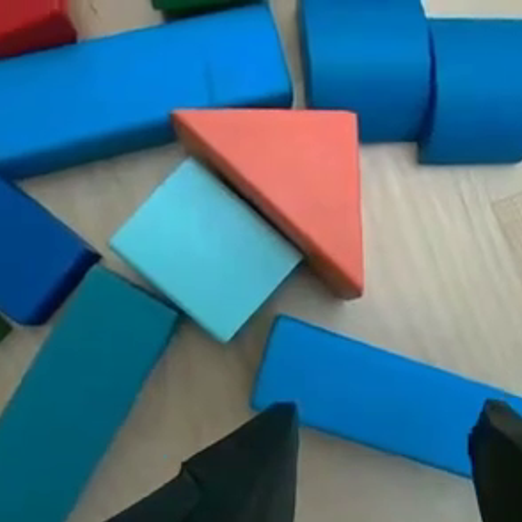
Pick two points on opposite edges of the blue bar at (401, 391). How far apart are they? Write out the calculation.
Actual span ≈ 2.4 cm
Edge pixels: (383, 451), (412, 360)
Span in the image = √((412 - 383)² + (451 - 360)²) = 96 px
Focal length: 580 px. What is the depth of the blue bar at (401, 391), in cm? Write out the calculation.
Depth = focal length · actual span / span in the image = 580 · 2.4 / 96 = 14.5 cm
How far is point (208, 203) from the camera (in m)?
0.138
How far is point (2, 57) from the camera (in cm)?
13.6
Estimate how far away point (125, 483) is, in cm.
15.3
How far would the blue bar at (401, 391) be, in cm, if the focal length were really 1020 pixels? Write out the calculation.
Depth = focal length · actual span / span in the image = 1020 · 2.4 / 96 = 25.5 cm
